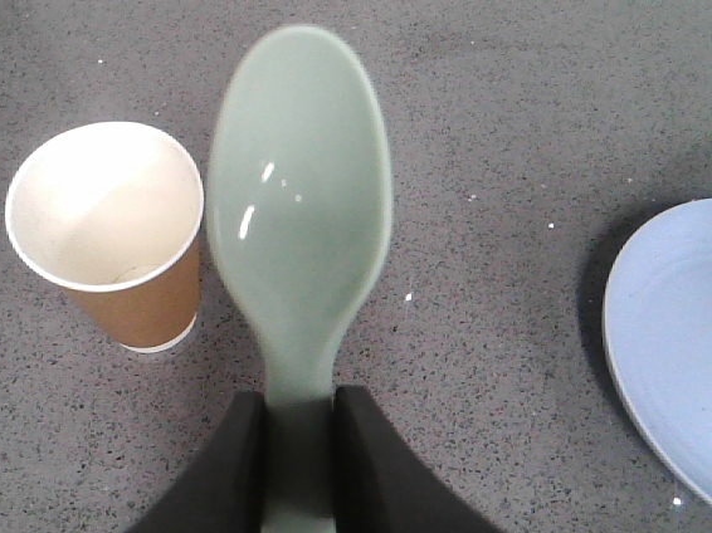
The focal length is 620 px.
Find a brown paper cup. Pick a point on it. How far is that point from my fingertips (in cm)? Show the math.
Where the fingertips would meet: at (298, 431), depth ≈ 12.0 cm
Brown paper cup: at (115, 231), depth ≈ 34.9 cm
Forward = object depth − fingertip depth = 34.9 − 12.0 = 22.9 cm
Right of the fingertips ≈ -10.2 cm
Down from the fingertips ≈ -5.4 cm
Straight-line distance = √(forward² + right² + down²) = √(22.9² + (-10.2)² + (-5.4)²) = 25.6 cm
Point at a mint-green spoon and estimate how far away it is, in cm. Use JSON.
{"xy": [300, 203], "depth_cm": 14.2}
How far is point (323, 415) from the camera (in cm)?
11.5
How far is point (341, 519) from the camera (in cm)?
10.4
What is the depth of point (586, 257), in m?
0.429
